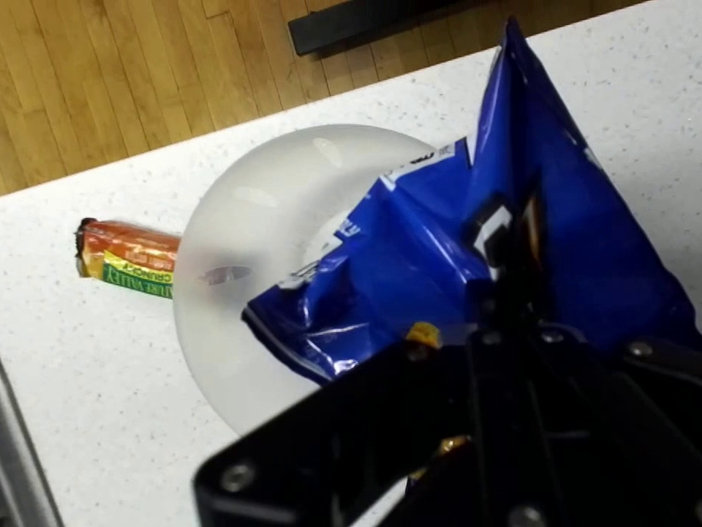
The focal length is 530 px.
Q1. What is the distance between the camera and the orange-yellow oblong packet at pixel column 130, row 256?
A1. ~15.2 inches.

Q2. Please tell me the depth of the surface at column 7, row 400 as seen from the camera.
A2. ~18.1 inches.

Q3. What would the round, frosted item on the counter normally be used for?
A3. It is normally used for holding or serving food.

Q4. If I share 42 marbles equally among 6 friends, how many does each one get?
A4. Each friend gets 7 marbles.

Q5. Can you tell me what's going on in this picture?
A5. A black robotic gripper is at a shiny blue bag above a translucent round dish on a speckled white counter, with a Nature Valley wrapper beside it and a wooden floor beyond.

Q6. What distance separates the surface at column 559, row 23 from the camera?
A6. ~43.5 inches.

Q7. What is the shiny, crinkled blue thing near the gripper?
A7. A blue plastic snack bag

